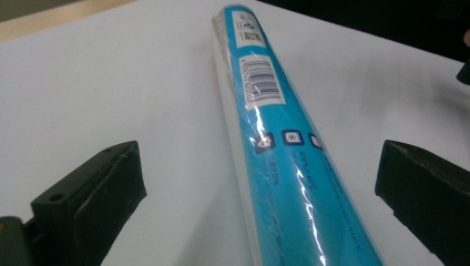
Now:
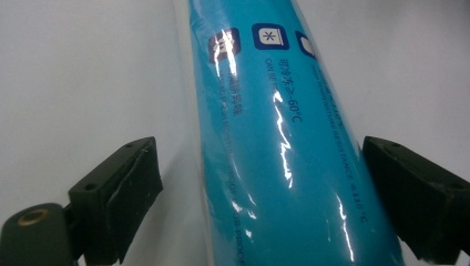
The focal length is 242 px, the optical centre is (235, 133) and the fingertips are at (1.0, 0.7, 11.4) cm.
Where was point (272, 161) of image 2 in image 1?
[301, 214]
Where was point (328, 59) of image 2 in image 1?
[331, 146]
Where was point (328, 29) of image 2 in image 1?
[330, 124]
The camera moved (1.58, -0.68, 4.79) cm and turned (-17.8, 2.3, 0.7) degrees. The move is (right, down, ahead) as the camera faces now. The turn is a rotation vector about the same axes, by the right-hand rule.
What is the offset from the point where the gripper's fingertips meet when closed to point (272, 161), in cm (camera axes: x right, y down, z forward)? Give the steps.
In image 1: (301, 214)
Lens distortion: small
With the camera's turn undone = (301, 214) rotated by (17.8, -2.3, -0.7) degrees = (288, 135)
Parallax in y = 135 - 161 = -26 px
Pixels from centre = 135 - 133 = 2 px
Depth = (focal length × move down - pixels from centre × move ahead) / parallax = (242 × (-0.68) - 2 × 4.79) / (-26) = (-164.56 - 9.58) / (-26) = -174.14 / (-26) = 6.7 cm
Right of the camera = (x - centre x) × depth / focal length = (272 - 235) × 6.7 / 242 = 1.0 cm
Down from the camera = (y - centre y) × depth / focal length = (161 - 133) × 6.7 / 242 = 0.8 cm
From the fingertips = (right, down, depth) - fingertips = (1.0, 0.8, 6.7) - (1.0, 0.7, 11.4) = (0.0, 0.1, -4.7) cm
Is that point where the fingertips would close? maybe
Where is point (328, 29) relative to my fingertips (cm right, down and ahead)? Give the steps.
In image 1: (330, 124)
Lens distortion: small, but there's too little parallax to triangulate reliably
Depth ≈ 17.5 cm
Right of the camera = (x - centre x) × depth / focal length = (328 - 235) × 17.5 / 242 = 6.7 cm
Down from the camera = (y - centre y) × depth / focal length = (29 - 133) × 17.5 / 242 = -7.5 cm
From the fingertips = (right, down, depth) - fingertips = (6.7, -7.5, 17.5) - (1.0, 0.7, 11.4) = (5.7, -8.2, 6.1) cm
Is that point where the fingertips would close? no
